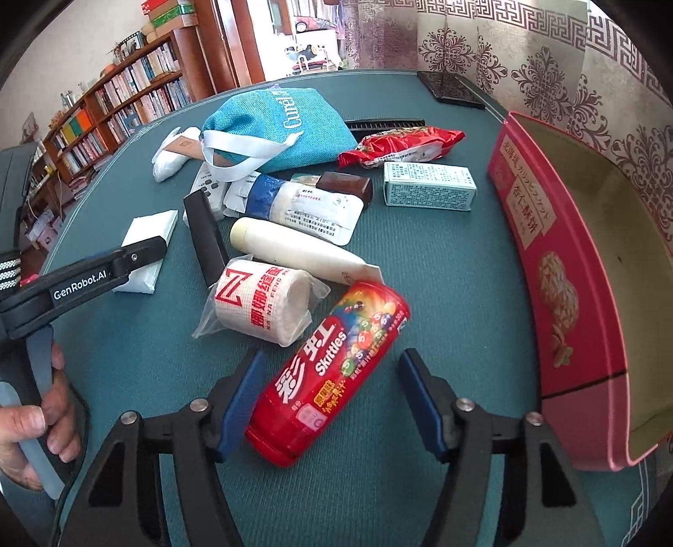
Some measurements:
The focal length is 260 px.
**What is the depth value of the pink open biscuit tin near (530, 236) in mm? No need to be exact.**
Around 144 millimetres

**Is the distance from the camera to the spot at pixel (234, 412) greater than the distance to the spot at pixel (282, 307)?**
No

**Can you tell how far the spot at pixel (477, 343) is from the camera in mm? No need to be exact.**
Around 140 millimetres

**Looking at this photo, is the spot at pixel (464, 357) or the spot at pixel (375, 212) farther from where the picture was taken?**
The spot at pixel (375, 212)

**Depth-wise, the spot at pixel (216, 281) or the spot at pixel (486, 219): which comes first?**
The spot at pixel (216, 281)

